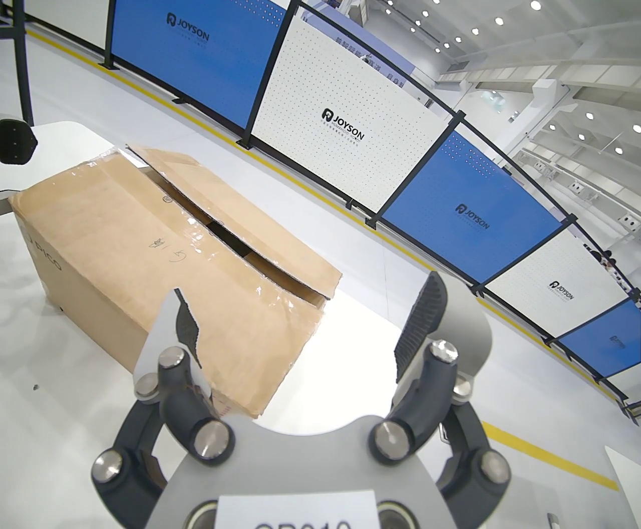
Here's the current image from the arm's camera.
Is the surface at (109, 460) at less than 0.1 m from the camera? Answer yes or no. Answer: yes
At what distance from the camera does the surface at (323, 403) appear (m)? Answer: roughly 0.390 m
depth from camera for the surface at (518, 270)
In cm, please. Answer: roughly 245.8 cm
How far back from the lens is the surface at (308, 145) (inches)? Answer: roughly 88.7 in
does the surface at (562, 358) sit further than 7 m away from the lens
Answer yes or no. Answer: no
